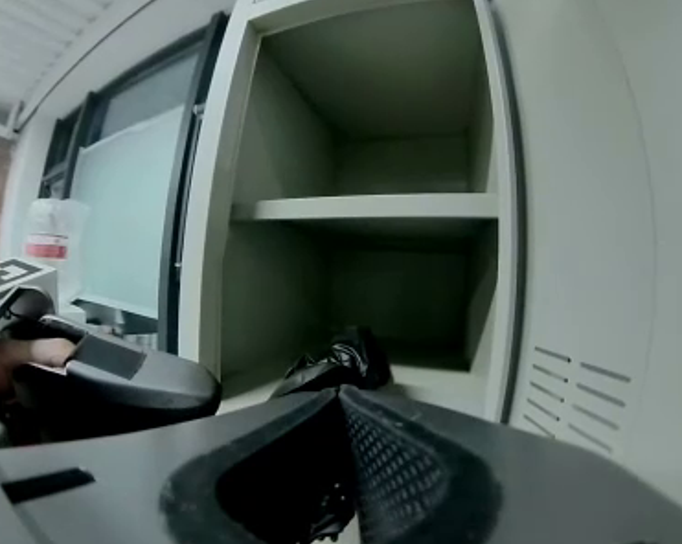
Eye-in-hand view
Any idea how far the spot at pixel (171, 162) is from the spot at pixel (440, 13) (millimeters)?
1424

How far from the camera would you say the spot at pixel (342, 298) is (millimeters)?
589

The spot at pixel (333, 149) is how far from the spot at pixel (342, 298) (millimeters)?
315

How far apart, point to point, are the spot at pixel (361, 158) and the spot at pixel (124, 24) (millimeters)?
2299

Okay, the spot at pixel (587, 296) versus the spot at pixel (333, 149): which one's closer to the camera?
spot at pixel (587, 296)

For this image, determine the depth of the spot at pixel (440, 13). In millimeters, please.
207

